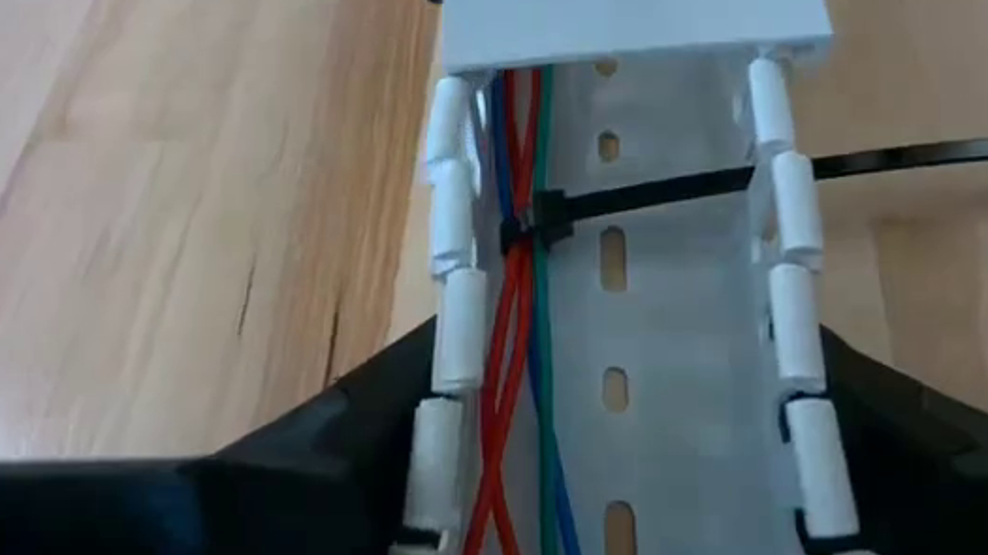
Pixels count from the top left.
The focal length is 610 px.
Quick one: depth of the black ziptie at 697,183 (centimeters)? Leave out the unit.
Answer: 11.9
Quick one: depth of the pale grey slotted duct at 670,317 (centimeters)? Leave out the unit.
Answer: 11.6
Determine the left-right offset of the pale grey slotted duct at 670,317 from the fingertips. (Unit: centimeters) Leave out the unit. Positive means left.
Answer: -1.2
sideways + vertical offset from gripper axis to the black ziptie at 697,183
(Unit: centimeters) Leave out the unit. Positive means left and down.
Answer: [-1.8, -2.3]
